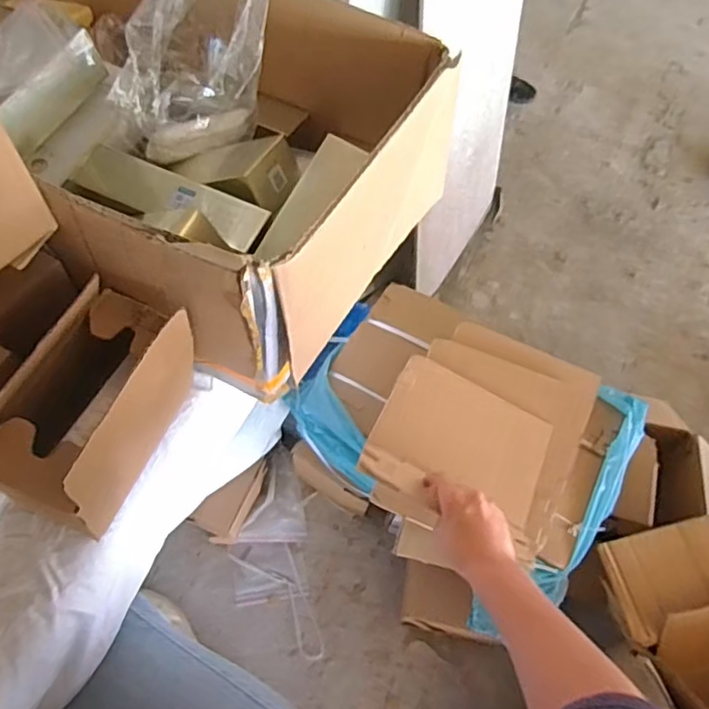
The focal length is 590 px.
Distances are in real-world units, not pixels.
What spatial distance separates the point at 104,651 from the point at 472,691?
2.403ft

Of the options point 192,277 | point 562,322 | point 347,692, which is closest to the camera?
point 192,277

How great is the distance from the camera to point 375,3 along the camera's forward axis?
3.008 feet

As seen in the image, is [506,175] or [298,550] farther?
[506,175]

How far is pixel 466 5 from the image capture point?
1029 mm

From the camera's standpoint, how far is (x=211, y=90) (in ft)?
1.489

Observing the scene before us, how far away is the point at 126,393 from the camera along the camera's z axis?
0.421m

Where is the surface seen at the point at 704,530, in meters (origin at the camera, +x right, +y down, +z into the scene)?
(0.493, 0.251, 0.886)

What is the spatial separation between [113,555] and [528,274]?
128.9 cm

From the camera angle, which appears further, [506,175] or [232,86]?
[506,175]

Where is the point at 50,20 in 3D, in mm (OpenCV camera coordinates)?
(-306, -336, 570)

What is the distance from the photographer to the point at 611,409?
2.905 ft

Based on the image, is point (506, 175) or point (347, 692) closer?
point (347, 692)

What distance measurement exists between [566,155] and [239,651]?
158.5 centimetres

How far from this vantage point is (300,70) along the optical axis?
0.679 metres

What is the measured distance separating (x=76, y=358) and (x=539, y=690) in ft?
1.495

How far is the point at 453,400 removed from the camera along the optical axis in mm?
802

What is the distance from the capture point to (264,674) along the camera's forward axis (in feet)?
3.329

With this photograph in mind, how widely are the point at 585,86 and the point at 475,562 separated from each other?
193.7 centimetres

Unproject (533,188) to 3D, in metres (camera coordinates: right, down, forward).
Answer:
(0.495, -0.464, 1.719)

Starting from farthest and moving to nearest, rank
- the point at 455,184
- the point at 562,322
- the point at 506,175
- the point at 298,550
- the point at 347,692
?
the point at 506,175 > the point at 562,322 > the point at 455,184 > the point at 298,550 > the point at 347,692

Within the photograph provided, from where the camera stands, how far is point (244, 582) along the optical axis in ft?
3.551

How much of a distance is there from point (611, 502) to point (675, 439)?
15.26 inches
